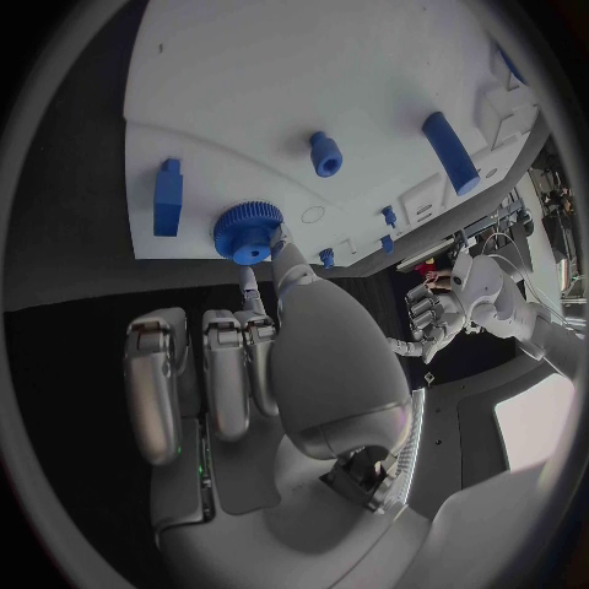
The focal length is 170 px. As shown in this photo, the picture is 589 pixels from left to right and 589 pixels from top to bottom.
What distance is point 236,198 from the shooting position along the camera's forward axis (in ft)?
0.324

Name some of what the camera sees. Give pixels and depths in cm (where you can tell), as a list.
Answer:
- blue gear [250, 232]: 11.7 cm
- task board [284, 86]

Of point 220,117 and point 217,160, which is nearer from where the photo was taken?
point 220,117

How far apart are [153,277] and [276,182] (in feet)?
0.528

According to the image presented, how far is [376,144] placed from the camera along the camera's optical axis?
0.071 metres

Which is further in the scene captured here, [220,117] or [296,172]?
[296,172]

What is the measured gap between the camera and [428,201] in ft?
0.510

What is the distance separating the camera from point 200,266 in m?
0.169

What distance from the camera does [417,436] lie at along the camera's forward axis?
54.83 inches

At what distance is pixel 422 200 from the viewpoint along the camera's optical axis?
0.491 feet

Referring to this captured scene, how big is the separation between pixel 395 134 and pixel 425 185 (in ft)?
0.358

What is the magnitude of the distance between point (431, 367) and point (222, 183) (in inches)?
135.07

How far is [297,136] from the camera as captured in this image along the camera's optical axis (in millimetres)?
60

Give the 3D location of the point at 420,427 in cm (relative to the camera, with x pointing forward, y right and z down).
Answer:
(149.7, 171.4, 139.8)

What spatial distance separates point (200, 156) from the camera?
0.064m

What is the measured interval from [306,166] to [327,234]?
12.0 cm

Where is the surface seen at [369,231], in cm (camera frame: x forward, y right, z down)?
(21.9, 11.7, -7.5)

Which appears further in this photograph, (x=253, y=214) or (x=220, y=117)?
(x=253, y=214)
